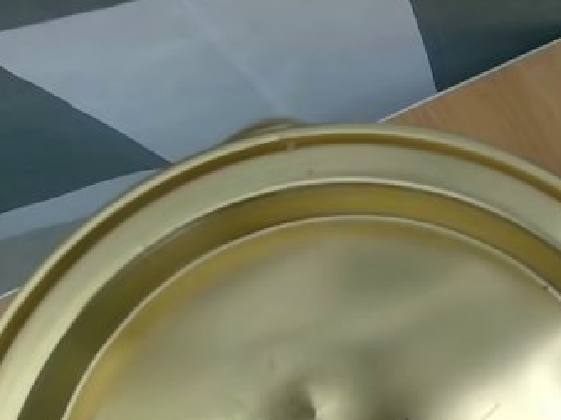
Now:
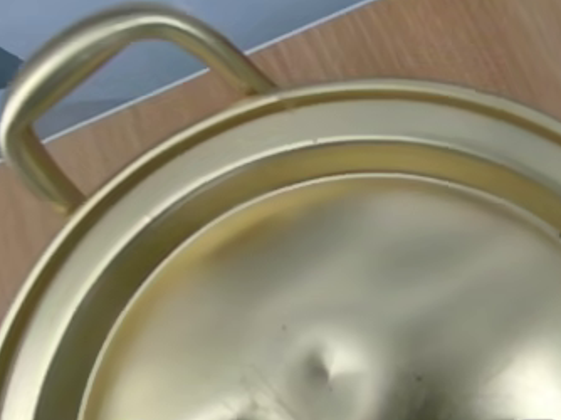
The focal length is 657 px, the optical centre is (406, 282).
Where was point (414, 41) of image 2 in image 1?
[463, 128]
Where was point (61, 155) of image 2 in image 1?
hidden
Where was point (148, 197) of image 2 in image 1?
moved
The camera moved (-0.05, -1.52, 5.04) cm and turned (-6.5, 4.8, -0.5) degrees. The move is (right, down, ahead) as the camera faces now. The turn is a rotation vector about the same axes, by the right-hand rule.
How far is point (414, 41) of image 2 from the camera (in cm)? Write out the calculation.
Match in image 1: (463, 128)
Lens distortion: small
With the camera's turn undone = (463, 128) rotated by (6.5, -4.8, 0.5) degrees = (410, 48)
Shift in y = 48 - 41 = 7 px, too small to triangulate
Depth: about 21.7 cm
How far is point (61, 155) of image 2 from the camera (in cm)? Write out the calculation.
Match in image 1: hidden, so can't triangulate
Depth: about 22.7 cm
